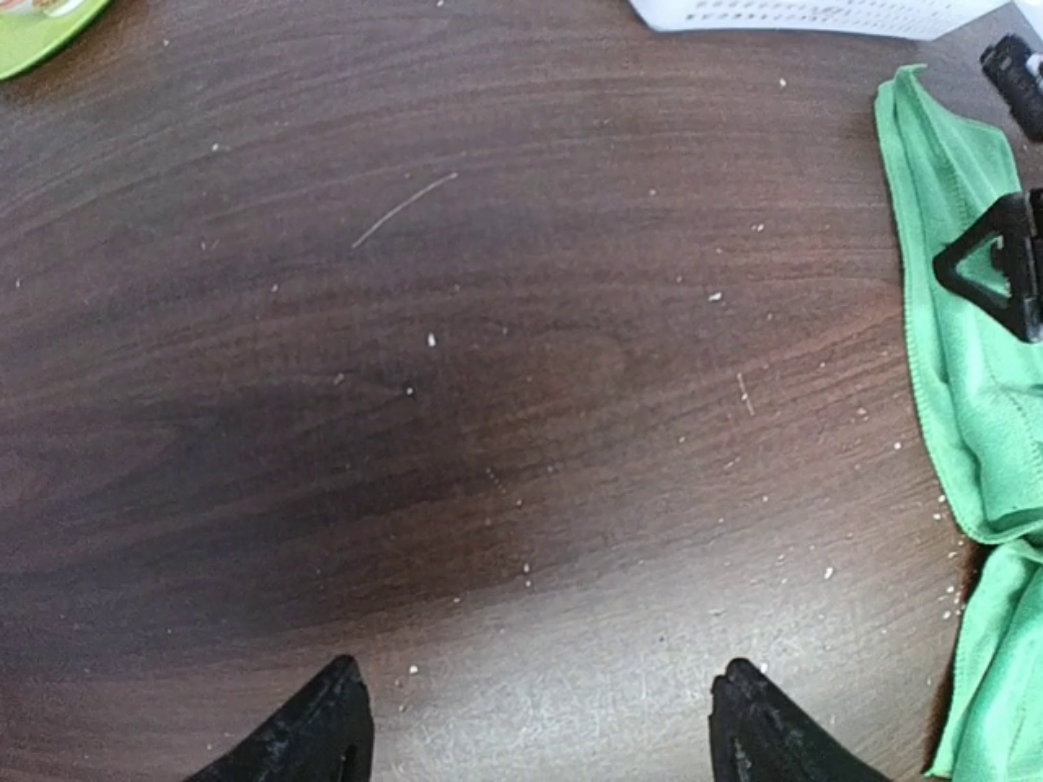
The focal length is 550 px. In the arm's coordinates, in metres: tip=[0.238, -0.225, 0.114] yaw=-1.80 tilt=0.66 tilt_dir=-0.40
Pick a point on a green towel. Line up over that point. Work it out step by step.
Green towel: at (947, 162)
Where the gripper would land: (505, 612)
Error right in the picture ≈ 0.277 m
Error up in the picture ≈ 0.245 m
Picture right, in the arm's axes = (cos(yaw), sin(yaw)) = (cos(-1.80), sin(-1.80)) = (-0.227, -0.974)
Picture up, in the arm's axes = (-sin(yaw), cos(yaw)) = (0.974, -0.227)
Move = error right × picture right + error up × picture up = 0.277 × (-0.227, -0.974) + 0.245 × (0.974, -0.227) = (0.176, -0.325) m
Goal = tip + move = (0.238, -0.225) + (0.176, -0.325) = (0.414, -0.550) m
Length of the move = √(0.176² + (-0.325)²) = 0.370 m
Lined up to begin with (within 0.02 m)? 0.370 ≥ 0.02, so no
